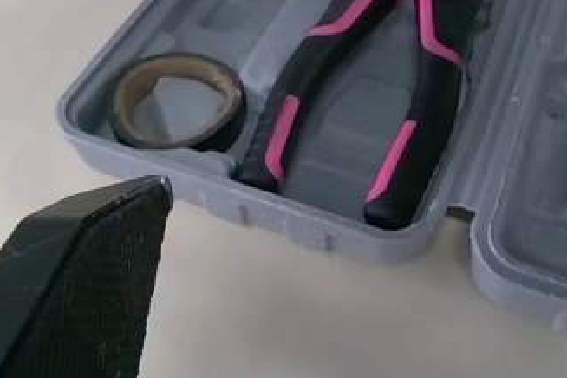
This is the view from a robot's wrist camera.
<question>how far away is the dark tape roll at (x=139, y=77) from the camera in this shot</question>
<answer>22.6cm</answer>
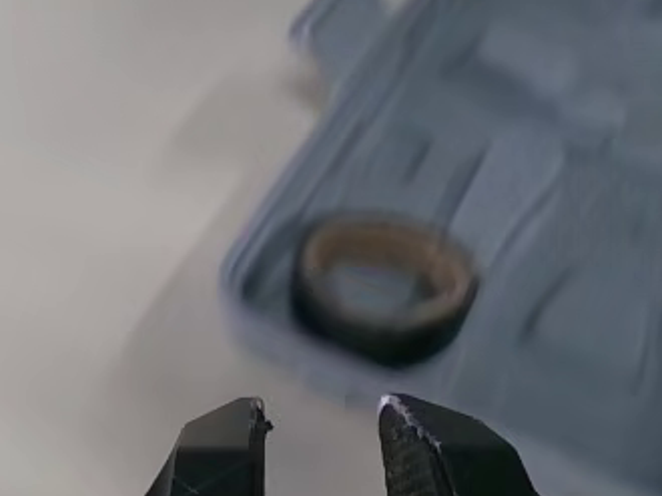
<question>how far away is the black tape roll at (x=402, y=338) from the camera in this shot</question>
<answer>18.1cm</answer>
